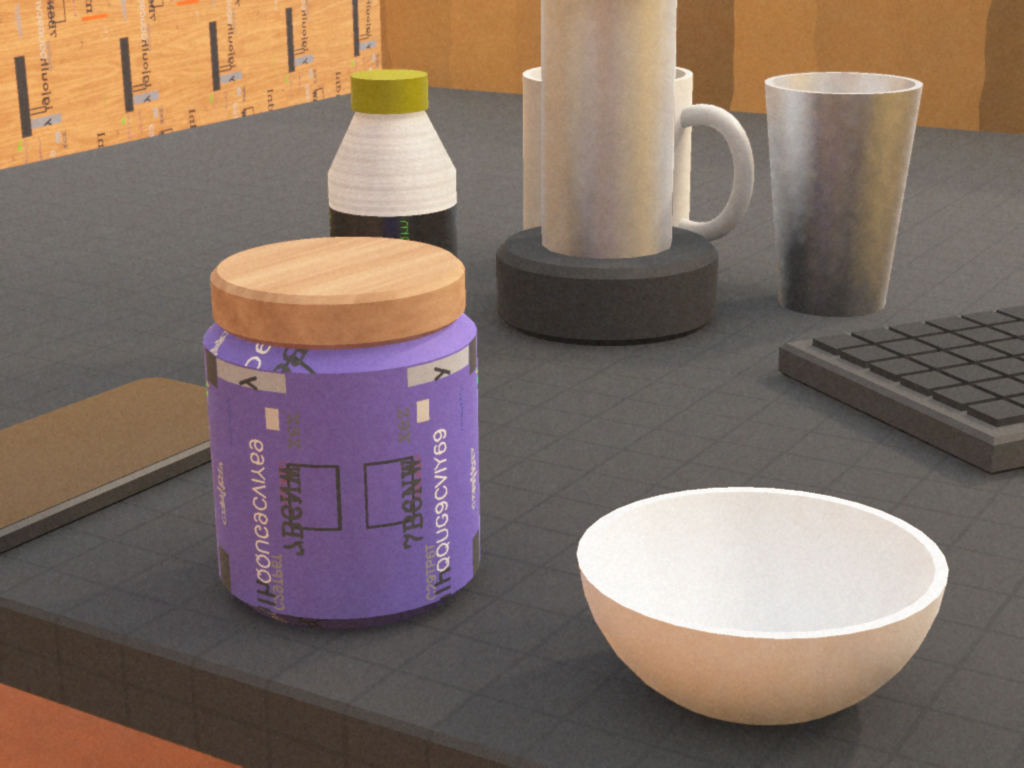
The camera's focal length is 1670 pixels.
Operator: Less than 310 mm from the camera: is that where the cup near [838, 185] is?
a) No b) Yes
Robot: a) No
Operator: Calculate the distance from the jar near [343, 429] to the cup near [838, 185].
a) 781 mm b) 3516 mm c) 1657 mm d) 368 mm
Robot: d) 368 mm
Operator: The bowl near [761, 588] further away than pixel [816, 209]?
a) Yes b) No
Robot: b) No
Operator: Say which is nearer to the lens: pixel [96, 767] or pixel [216, 479].
a) pixel [96, 767] b) pixel [216, 479]
Robot: b) pixel [216, 479]
Operator: Check which of pixel [1000, 217] and the jar near [343, 429] is farther from the camera.
a) pixel [1000, 217] b) the jar near [343, 429]
Robot: a) pixel [1000, 217]
